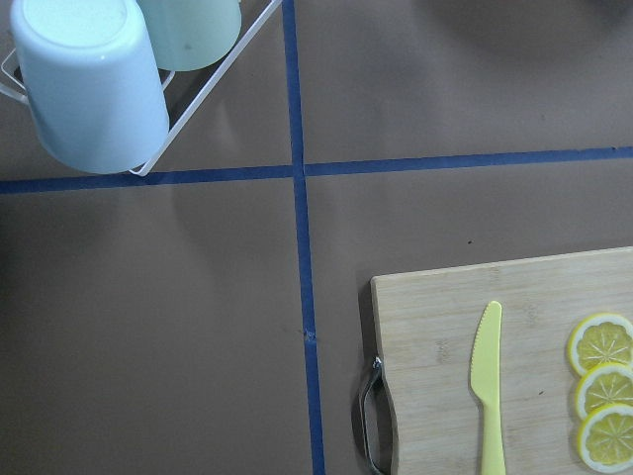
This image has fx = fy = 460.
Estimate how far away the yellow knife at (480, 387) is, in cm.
36.8
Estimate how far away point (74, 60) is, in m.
0.208
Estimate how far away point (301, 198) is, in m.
0.371
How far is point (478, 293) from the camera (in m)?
0.366
